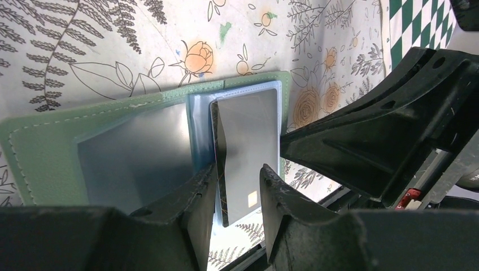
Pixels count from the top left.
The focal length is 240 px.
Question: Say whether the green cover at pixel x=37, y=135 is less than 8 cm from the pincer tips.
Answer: no

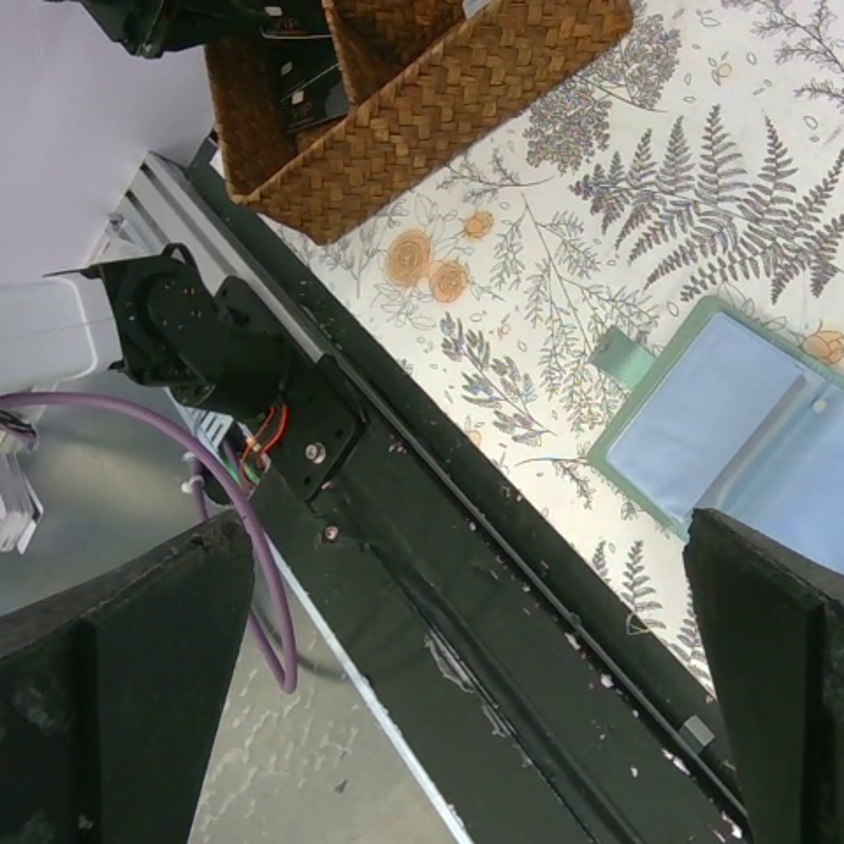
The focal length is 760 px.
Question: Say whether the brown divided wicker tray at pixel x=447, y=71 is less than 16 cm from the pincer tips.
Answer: no

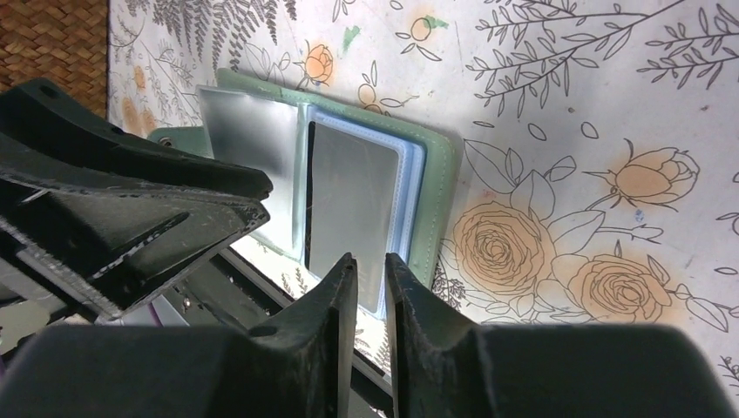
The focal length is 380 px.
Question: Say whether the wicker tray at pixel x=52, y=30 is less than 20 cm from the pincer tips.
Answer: no

